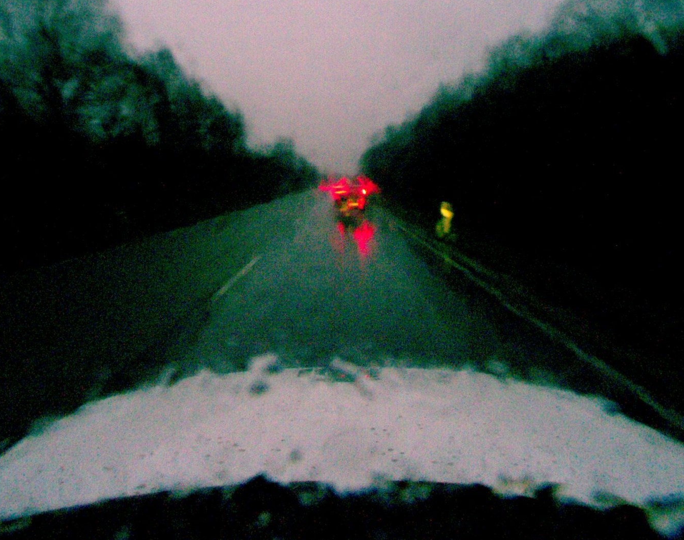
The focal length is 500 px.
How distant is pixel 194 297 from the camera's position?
680cm

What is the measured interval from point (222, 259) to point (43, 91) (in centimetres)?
1810

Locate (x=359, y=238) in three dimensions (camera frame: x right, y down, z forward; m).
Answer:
(0.87, -1.54, 23.74)

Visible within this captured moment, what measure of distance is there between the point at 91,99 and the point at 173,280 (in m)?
17.6

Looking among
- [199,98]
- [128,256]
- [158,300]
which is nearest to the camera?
[158,300]

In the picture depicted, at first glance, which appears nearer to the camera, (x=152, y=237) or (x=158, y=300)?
(x=158, y=300)

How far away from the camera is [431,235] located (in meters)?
14.5

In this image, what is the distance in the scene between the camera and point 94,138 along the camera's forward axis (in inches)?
822

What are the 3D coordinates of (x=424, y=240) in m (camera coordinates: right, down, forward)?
(2.10, -0.76, 12.74)

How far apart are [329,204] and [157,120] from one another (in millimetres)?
13964

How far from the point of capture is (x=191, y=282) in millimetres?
8026

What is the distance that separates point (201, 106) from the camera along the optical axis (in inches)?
1514

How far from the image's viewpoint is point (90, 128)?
20.4 metres

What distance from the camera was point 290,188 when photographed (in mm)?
63874

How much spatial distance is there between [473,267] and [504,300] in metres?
2.63

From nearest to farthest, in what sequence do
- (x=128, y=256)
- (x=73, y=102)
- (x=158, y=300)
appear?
(x=158, y=300), (x=128, y=256), (x=73, y=102)

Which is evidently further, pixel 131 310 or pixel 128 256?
pixel 128 256

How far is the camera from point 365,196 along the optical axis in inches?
922

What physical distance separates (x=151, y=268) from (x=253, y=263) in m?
1.83

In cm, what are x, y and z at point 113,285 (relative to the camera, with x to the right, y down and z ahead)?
(-347, 22, 764)

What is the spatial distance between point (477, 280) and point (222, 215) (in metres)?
17.6

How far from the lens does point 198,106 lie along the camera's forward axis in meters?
38.3

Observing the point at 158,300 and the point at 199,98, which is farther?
the point at 199,98
